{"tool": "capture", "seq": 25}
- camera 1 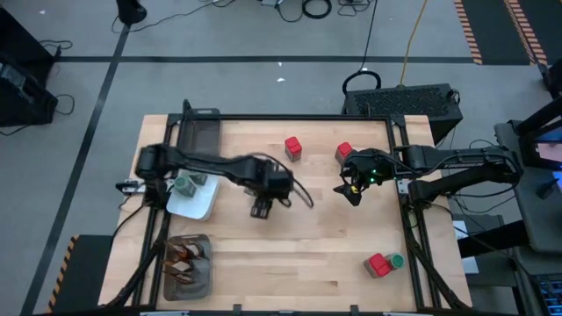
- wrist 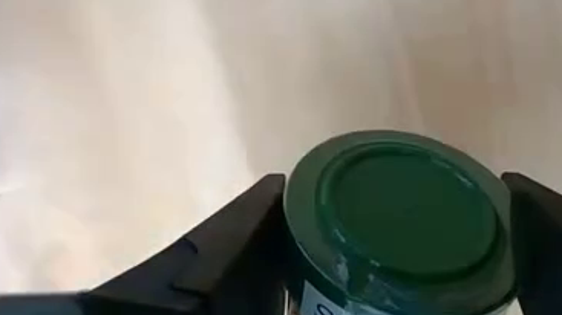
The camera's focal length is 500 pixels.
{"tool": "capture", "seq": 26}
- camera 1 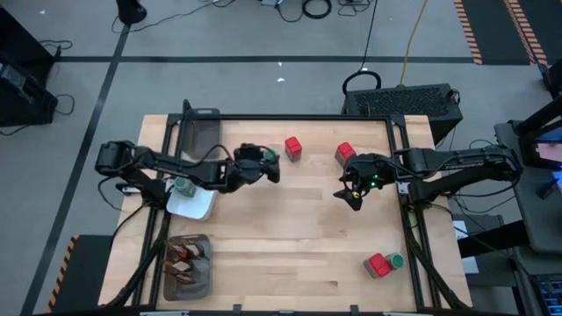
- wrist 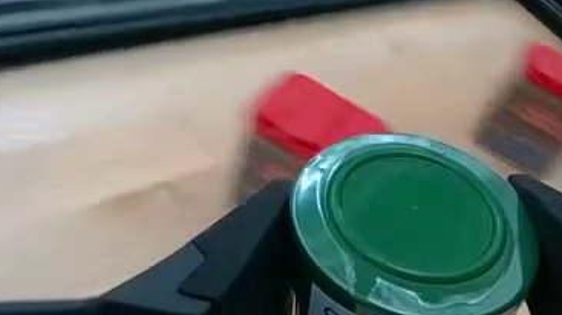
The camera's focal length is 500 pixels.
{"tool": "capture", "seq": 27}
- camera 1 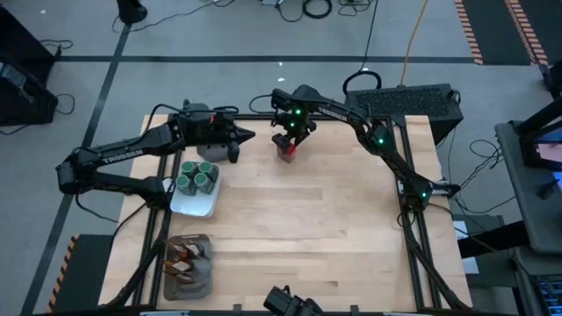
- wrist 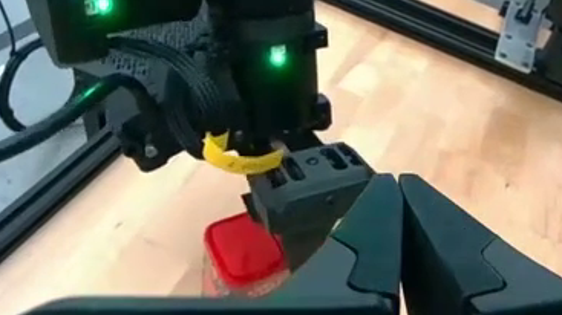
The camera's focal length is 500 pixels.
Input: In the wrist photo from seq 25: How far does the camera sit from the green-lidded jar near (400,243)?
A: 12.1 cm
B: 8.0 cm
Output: B
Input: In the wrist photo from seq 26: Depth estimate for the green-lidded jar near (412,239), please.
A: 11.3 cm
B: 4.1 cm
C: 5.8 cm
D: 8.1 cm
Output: D
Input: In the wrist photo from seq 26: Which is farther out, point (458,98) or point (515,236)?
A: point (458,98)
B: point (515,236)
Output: A
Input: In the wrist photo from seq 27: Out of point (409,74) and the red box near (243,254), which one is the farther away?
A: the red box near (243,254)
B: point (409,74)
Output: B
